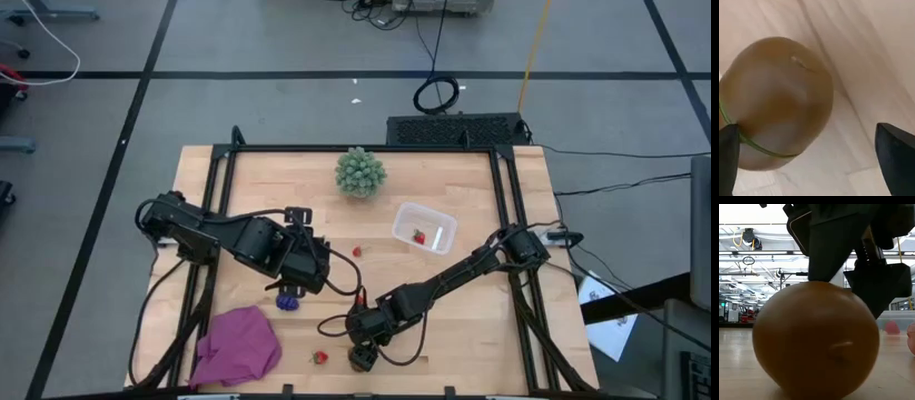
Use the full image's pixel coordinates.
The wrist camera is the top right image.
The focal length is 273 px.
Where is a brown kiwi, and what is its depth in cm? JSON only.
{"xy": [771, 102], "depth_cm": 10.7}
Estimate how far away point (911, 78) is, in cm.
11.7
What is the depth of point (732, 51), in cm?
16.3
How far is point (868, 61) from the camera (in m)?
0.124
